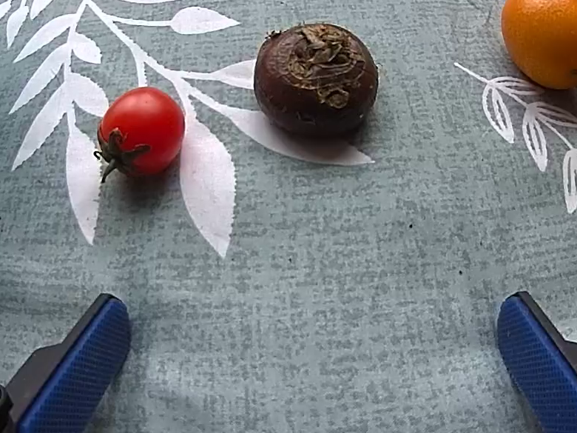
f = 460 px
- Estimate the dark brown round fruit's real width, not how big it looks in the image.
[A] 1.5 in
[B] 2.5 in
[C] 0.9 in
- [A]
